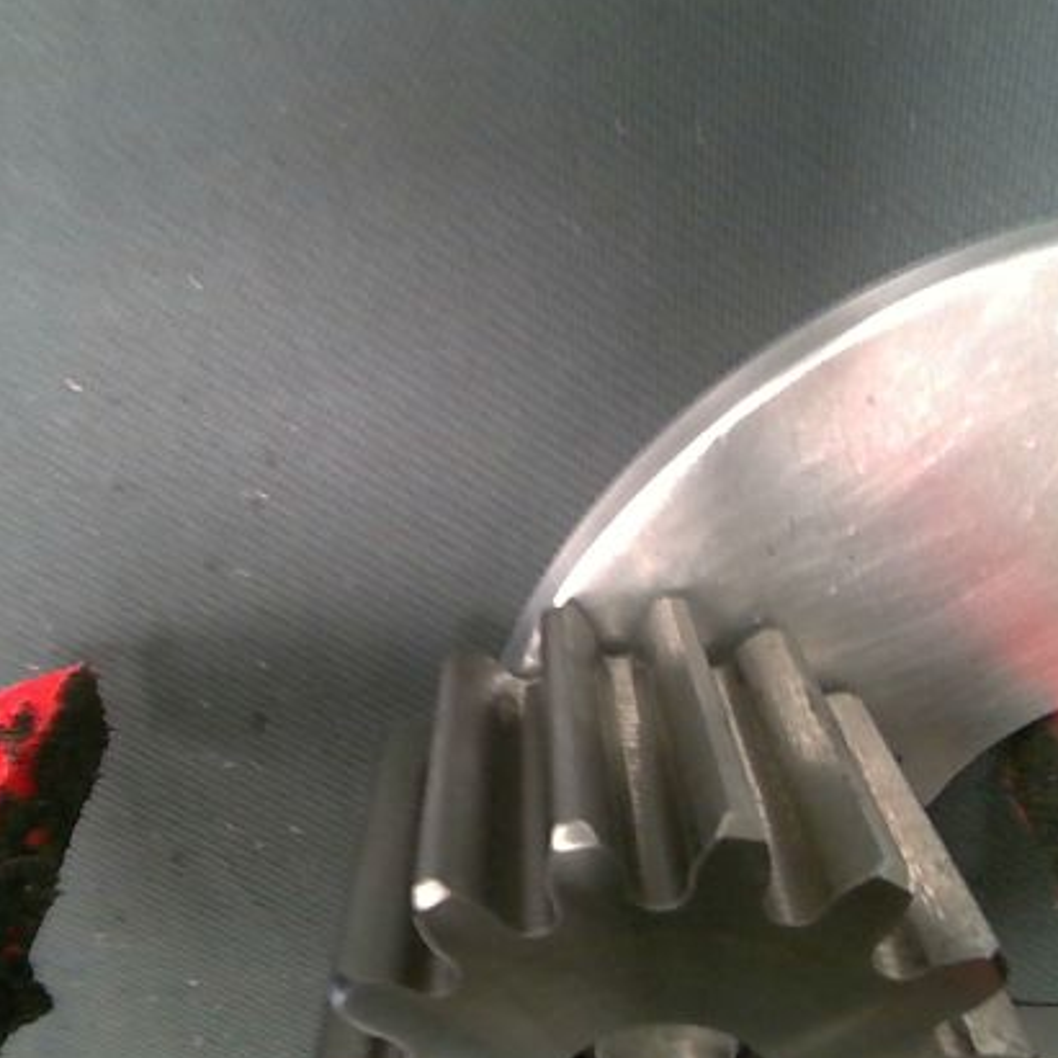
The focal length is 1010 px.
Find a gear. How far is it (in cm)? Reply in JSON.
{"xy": [660, 871], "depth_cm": 6.7}
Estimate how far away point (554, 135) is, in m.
0.085
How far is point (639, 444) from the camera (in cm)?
9.4
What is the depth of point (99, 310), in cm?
9.2
